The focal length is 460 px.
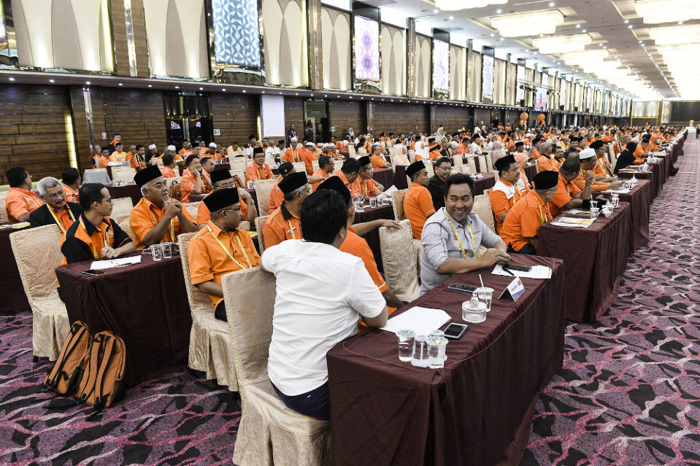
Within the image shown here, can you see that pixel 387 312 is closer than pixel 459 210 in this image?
Yes

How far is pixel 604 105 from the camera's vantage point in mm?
56562

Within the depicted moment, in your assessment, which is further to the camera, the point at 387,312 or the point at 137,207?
the point at 137,207

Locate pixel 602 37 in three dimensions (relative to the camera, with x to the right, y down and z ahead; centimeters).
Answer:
(1128, -874, 2048)

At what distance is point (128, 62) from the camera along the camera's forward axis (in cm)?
1082

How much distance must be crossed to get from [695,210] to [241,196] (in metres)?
8.39

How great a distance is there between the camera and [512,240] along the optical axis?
3.91 metres

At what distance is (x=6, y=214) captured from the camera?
497cm

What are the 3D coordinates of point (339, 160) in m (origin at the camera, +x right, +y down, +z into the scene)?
(-0.22, -1.56, 9.83)

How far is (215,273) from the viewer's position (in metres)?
2.80

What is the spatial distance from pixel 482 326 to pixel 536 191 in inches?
92.1

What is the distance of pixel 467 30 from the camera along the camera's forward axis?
21.0 metres

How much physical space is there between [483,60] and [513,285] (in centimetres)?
2574

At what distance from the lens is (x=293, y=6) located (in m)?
14.3

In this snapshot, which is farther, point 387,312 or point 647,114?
point 647,114

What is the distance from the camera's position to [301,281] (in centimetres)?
170

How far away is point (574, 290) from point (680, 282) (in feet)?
5.99

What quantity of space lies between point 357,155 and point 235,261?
984 centimetres

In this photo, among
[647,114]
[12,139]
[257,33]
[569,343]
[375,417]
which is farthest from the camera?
[647,114]

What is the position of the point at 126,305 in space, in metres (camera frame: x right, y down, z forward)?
(-1.42, 0.46, 2.92)

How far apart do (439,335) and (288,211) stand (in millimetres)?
1883

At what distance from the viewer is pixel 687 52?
21.0m

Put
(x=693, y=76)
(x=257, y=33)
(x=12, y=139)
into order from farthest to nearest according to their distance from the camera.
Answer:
(x=693, y=76) > (x=257, y=33) > (x=12, y=139)
